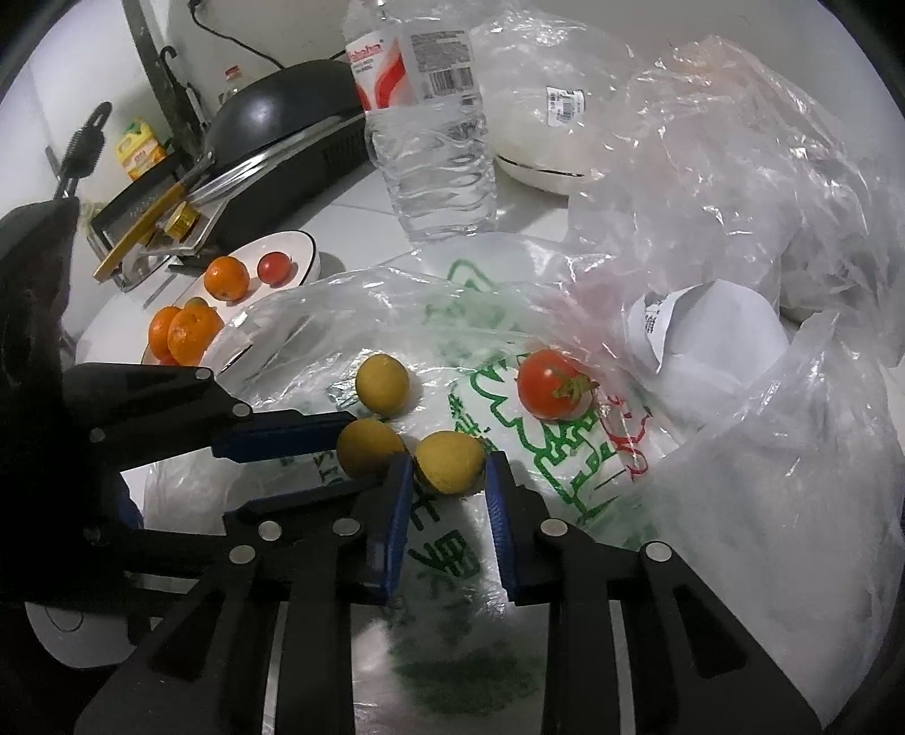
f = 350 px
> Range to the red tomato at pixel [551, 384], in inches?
5.0in
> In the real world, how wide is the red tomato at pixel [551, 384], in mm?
28mm
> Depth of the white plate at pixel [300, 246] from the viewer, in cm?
24.0cm
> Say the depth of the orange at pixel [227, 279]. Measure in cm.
23.0cm
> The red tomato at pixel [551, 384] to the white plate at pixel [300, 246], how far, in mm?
215mm
